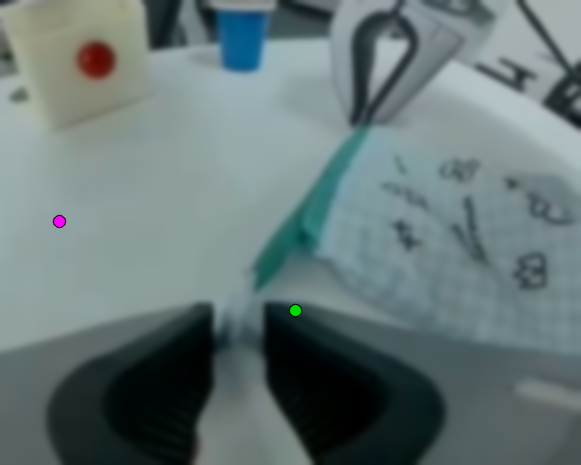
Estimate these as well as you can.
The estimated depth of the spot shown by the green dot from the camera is 11.3 cm.
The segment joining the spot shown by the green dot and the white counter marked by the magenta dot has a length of 13.6 cm.
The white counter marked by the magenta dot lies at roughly 13.1 cm from the camera.
